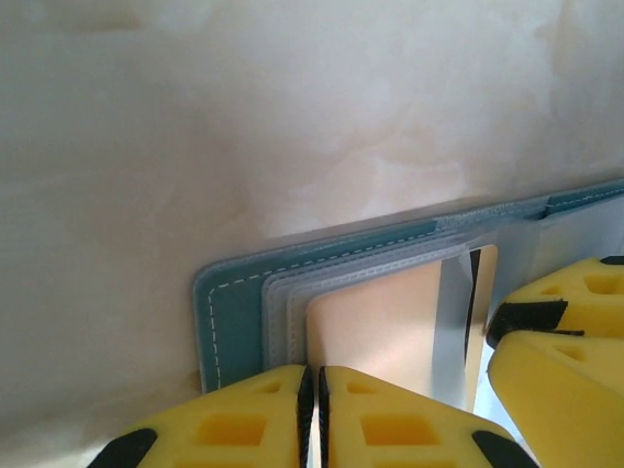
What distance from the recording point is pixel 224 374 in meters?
0.087

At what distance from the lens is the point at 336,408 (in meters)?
0.071

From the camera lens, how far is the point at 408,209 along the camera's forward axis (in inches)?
3.96

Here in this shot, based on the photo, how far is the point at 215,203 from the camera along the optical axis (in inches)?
3.02

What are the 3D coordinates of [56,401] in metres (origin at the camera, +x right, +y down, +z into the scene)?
(-0.045, 0.030, 0.076)

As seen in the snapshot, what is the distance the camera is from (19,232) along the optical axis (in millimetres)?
63

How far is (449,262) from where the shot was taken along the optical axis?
0.102 metres

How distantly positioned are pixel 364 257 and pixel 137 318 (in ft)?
0.152

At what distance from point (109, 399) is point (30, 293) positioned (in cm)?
2.7

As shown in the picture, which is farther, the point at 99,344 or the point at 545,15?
the point at 545,15

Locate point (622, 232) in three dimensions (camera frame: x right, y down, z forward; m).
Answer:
(0.104, -0.001, 0.143)

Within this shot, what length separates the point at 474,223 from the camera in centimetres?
10.9

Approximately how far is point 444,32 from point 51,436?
0.108 m

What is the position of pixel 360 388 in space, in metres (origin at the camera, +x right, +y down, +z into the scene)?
(0.009, 0.028, 0.080)

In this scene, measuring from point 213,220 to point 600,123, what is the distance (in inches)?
4.63

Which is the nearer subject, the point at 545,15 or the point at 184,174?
the point at 184,174

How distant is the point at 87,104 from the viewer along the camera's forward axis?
0.200 ft

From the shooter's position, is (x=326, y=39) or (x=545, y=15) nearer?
(x=326, y=39)

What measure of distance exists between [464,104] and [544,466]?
8.0cm

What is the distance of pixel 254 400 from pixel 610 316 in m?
0.088

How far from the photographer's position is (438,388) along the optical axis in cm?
11.9
